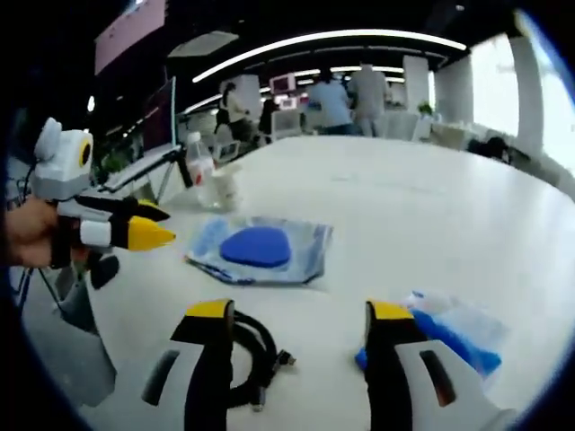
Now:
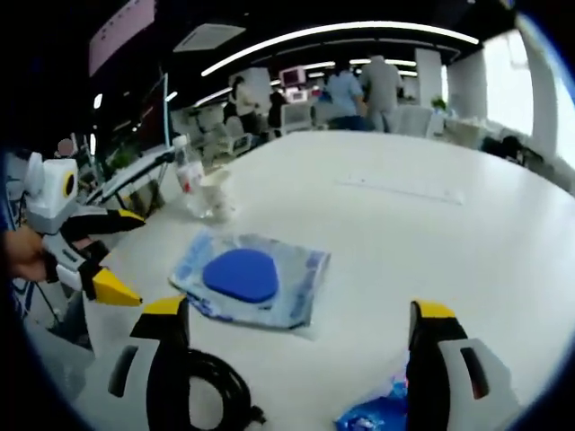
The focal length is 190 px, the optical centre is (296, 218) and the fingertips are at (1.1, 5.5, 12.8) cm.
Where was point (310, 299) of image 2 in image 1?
[321, 257]
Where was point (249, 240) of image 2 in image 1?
[261, 220]
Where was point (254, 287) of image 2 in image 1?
[269, 255]
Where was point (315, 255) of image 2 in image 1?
[320, 228]
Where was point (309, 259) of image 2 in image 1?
[315, 231]
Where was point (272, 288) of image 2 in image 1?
[286, 255]
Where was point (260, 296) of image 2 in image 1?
[276, 261]
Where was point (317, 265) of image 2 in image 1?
[323, 233]
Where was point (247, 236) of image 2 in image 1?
[259, 217]
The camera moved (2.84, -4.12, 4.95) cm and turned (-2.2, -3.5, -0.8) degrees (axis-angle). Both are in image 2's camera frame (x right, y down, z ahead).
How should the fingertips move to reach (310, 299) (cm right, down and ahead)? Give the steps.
In image 1: (321, 257)
Lens distortion: too large to triangulate
Depth by eye: about 16.9 cm
Right of the camera: about 1.3 cm
Down from the camera: about 7.7 cm
From the fingertips = (right, down, depth) - fingertips = (1.3, 7.7, 16.9) - (1.1, 5.5, 12.8) = (0.2, 2.2, 4.1) cm
Would closing now pinch that exact spot? no
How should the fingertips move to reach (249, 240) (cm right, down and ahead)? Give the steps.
In image 1: (261, 220)
Lens distortion: small
Corrected for the turn = (261, 220) rotated by (2.2, 3.5, 0.8) degrees = (273, 212)
Disparity in y = 212 - 240 = -28 px
Pixels from centre = 212 - 218 = -6 px
Depth = (focal length * move down - pixels from centre * move ahead) / disparity = (190 * (-4.12) - (-6) * 4.95) / (-28) = (-782.8 - (-29.7)) / (-28) = -753.1 / (-28) = 26.9 cm
Right of the camera = (x - centre x) * depth / focal length = (249 - 296) * 26.9 / 190 = -6.7 cm
Down from the camera = (y - centre y) * depth / focal length = (240 - 218) * 26.9 / 190 = 3.1 cm
From the fingertips = (right, down, depth) - fingertips = (-6.7, 3.1, 26.9) - (1.1, 5.5, 12.8) = (-7.8, -2.4, 14.1) cm
Would closing now pinch that exact spot? no
